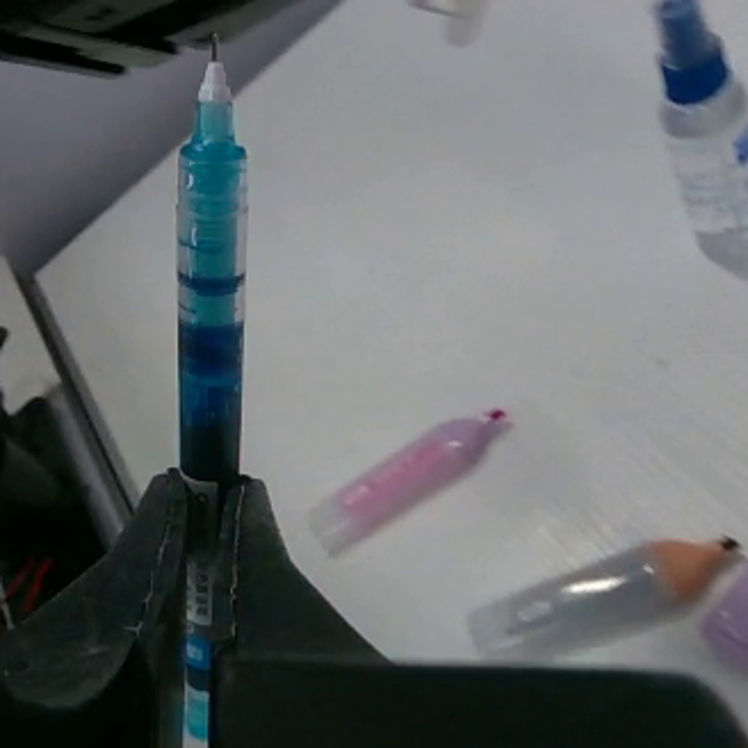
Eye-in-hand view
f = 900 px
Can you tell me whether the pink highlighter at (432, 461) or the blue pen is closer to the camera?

the blue pen

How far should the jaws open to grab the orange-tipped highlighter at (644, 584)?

The orange-tipped highlighter at (644, 584): about 0.028m.

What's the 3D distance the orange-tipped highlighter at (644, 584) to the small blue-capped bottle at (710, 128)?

approx 0.175m

